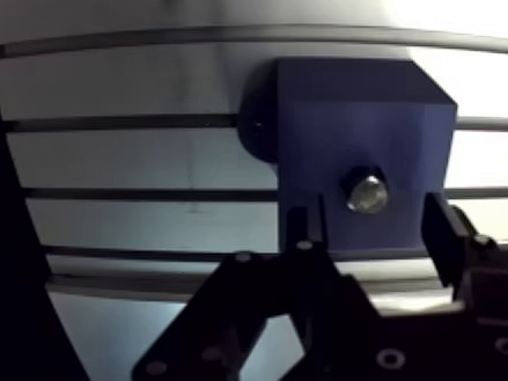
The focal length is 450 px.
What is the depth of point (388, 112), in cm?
17.2
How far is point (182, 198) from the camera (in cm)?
27.5
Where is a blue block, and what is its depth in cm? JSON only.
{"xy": [359, 108], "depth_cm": 17.1}
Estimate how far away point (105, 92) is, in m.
0.24
